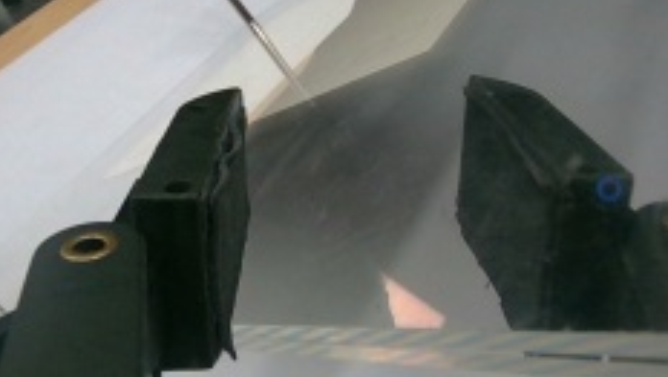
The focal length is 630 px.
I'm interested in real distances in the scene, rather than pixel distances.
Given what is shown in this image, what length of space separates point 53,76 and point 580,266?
0.407m

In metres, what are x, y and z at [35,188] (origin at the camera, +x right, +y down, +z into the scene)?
(-0.155, 0.000, 0.321)

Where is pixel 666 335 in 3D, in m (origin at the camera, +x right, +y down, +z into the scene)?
(0.034, 0.015, 0.064)

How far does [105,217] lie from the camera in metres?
0.293

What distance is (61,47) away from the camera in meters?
0.441

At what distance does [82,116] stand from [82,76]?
2.03 inches

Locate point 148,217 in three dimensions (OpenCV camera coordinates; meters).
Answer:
(-0.025, 0.004, 0.083)

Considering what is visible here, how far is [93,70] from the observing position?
40.3cm

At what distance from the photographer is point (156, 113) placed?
348 mm

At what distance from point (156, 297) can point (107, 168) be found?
0.256 meters

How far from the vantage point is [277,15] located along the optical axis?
40.3 cm

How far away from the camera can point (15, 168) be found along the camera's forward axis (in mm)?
338

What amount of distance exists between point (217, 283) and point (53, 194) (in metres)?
0.261

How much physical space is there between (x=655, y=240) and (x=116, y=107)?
33.9cm

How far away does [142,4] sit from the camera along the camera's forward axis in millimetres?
465

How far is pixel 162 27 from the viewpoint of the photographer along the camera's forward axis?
431 mm

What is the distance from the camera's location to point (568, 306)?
0.255 ft
